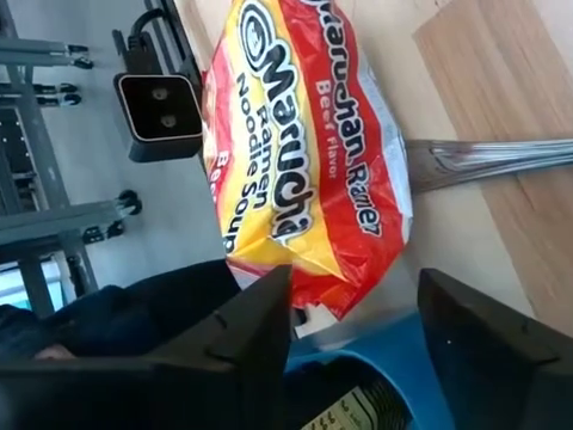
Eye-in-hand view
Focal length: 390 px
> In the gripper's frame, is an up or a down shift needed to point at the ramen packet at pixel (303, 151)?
In gripper coordinates, pointing straight at the ramen packet at pixel (303, 151) requires the gripper to move up.
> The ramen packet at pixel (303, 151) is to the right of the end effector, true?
Nope.
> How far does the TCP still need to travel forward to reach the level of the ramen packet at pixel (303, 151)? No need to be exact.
The ramen packet at pixel (303, 151) lies ahead of the gripper tips, along the gripper axis, by 0.03 m.
